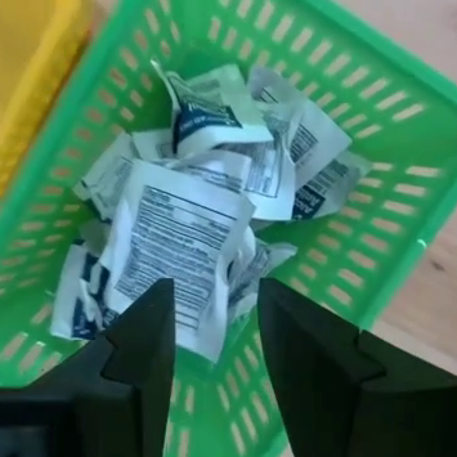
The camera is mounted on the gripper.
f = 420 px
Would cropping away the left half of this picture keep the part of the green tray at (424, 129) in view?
yes

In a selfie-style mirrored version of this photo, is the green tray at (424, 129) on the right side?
no

